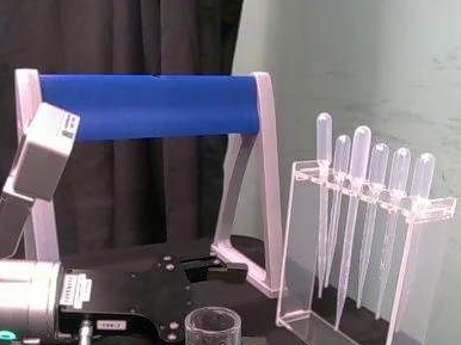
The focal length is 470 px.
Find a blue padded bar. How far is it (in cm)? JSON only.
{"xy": [115, 106], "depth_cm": 50.8}
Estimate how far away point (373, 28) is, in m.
0.894
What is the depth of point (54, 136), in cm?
25.0
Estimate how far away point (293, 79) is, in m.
1.152
